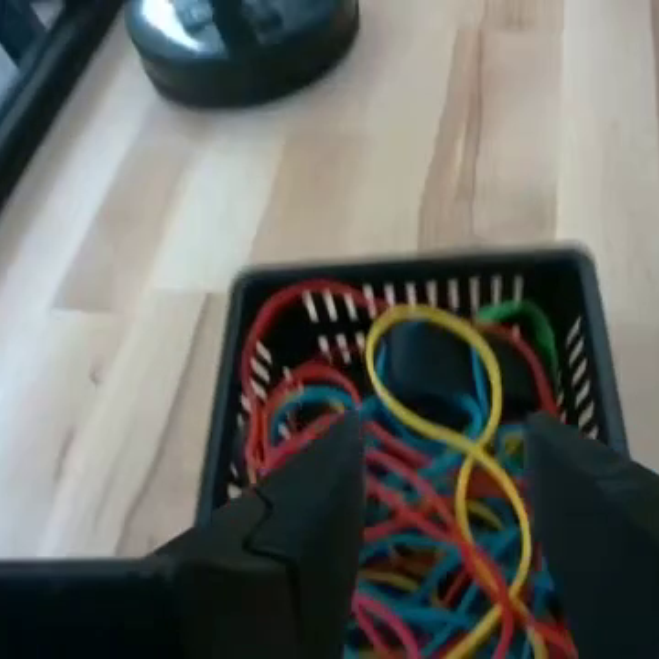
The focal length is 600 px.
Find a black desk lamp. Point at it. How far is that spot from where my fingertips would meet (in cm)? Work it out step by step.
Where the fingertips would meet: at (448, 438), depth ≈ 11.0 cm
Black desk lamp: at (231, 52), depth ≈ 29.1 cm
Forward = object depth - fingertip depth = 29.1 - 11.0 = 18.1 cm
Right of the fingertips ≈ -9.0 cm
Down from the fingertips ≈ -15.9 cm
Total distance = √(forward² + right² + down²) = √(18.1² + (-9.0)² + (-15.9)²) = 25.7 cm
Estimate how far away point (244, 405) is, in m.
0.18
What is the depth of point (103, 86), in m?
0.34
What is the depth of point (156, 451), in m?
0.23
